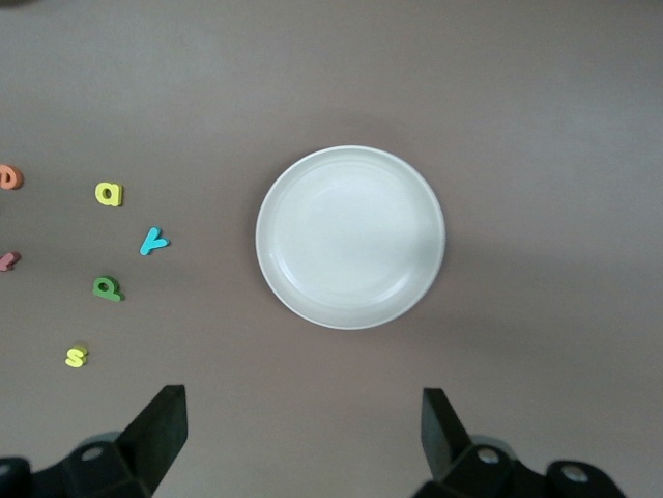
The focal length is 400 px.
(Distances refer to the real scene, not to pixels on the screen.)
Calculate the distance from the spot at [348, 454] to the spot at [155, 53].
Answer: ~51.8 cm.
how far between the spot at [151, 105] and the spot at [239, 409]
Answer: ~36.9 cm.
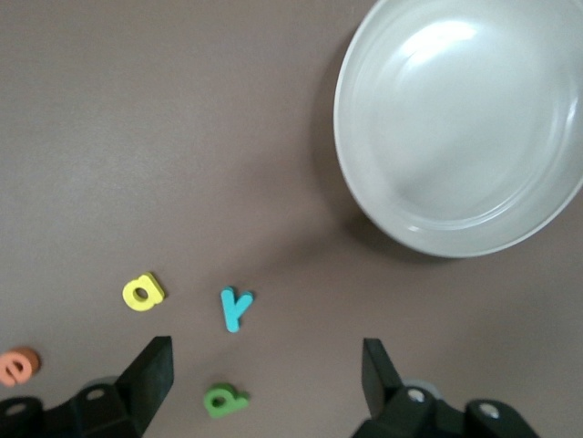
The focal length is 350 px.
Calculate the distance from the spot at [425, 256] to the spot at [207, 303].
Answer: ~17.6 cm.
how far between the spot at [211, 50] and the spot at [554, 111]
Answer: ~25.1 cm.
